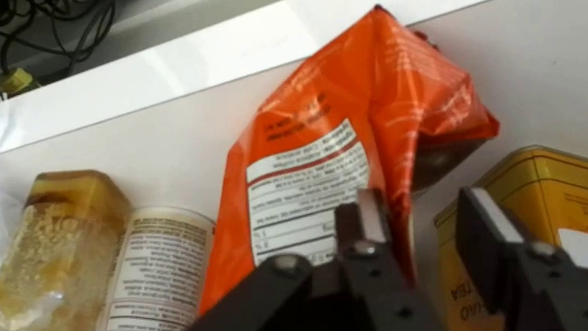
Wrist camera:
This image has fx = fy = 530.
Seen from the camera, the packet at (x=306, y=116) lies at a depth of 19.5 cm.
In this image, the depth of the corked bottle at (x=50, y=248) is roughly 25.9 cm.
The packet at (x=306, y=116) and the corked bottle at (x=50, y=248) are 14.8 cm apart.
From the viewpoint of this photo, the printed can at (x=154, y=277) is 27.8 cm away.
In camera coordinates, the spot at (x=563, y=285) has a depth of 10.7 cm.
In this image, the depth of the spot at (x=191, y=214) is roughly 30.5 cm.
